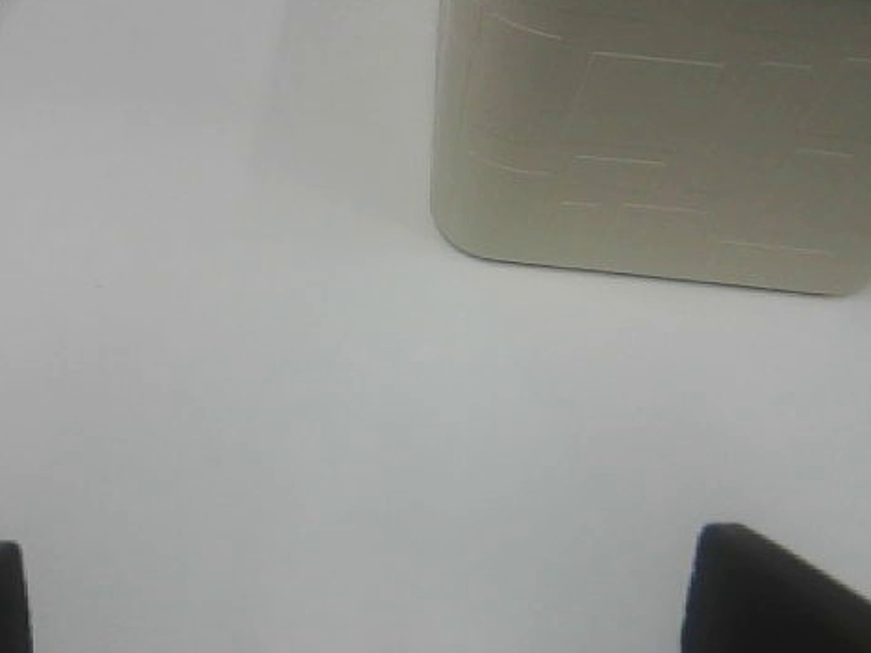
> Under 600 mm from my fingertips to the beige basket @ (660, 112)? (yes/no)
Yes
